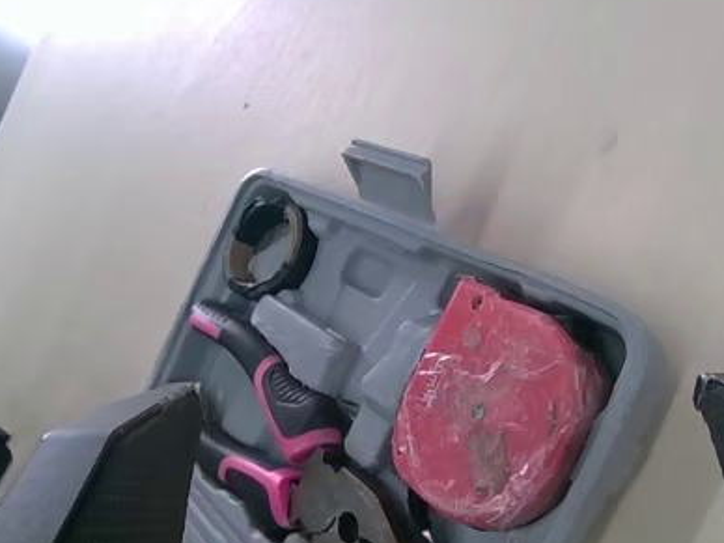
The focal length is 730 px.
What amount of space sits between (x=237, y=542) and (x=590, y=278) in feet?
0.467

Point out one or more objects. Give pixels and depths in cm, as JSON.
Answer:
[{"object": "tape roll", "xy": [267, 249], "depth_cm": 29.6}]

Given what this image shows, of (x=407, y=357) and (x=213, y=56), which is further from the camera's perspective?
(x=213, y=56)

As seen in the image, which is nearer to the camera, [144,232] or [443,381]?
[443,381]

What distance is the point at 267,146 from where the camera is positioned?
1.172ft

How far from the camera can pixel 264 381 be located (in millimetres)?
252

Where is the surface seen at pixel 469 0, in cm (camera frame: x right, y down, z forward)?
(4.0, -10.1, 28.3)

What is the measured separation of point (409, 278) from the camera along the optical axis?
0.746 feet

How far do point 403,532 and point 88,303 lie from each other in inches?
12.27

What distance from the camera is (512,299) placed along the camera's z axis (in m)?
0.194

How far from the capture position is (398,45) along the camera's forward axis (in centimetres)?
30.7

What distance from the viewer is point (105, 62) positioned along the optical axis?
585mm

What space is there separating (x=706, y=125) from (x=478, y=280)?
0.071 meters

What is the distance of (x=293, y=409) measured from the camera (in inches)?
9.27

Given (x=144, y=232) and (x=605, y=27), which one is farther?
(x=144, y=232)

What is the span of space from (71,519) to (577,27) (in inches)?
8.72

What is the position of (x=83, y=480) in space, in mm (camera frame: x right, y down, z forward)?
(-26, 19, 66)

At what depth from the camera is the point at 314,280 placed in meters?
0.272
